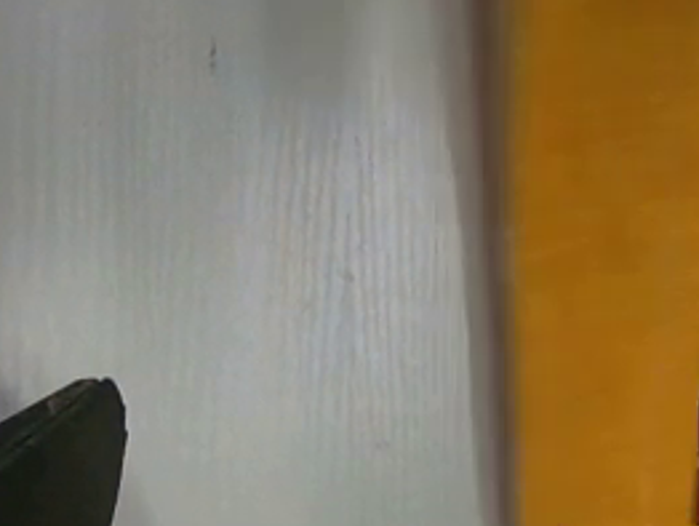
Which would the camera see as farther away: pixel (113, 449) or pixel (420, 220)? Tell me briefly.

I think pixel (420, 220).

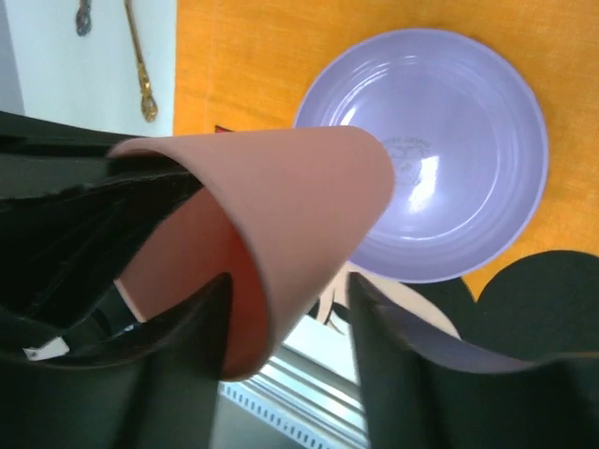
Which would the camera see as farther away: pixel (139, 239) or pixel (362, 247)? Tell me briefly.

I think pixel (362, 247).

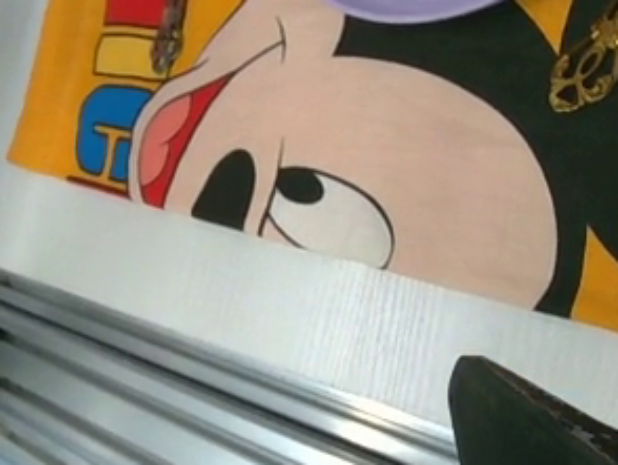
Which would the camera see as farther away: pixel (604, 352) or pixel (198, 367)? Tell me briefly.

I think pixel (198, 367).

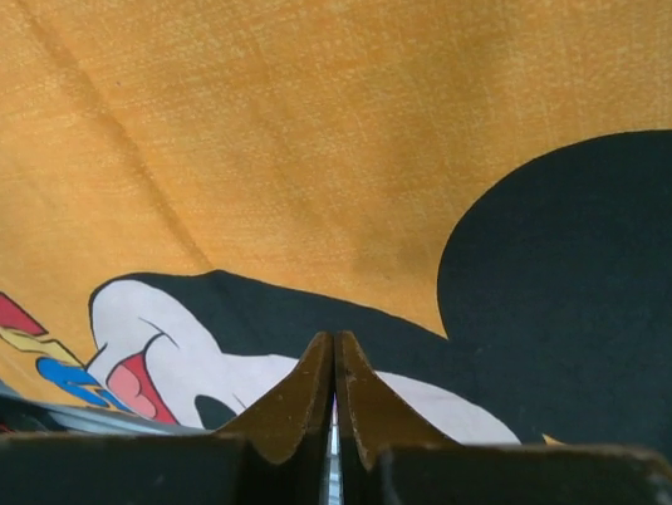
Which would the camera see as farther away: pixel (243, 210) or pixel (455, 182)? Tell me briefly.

I think pixel (243, 210).

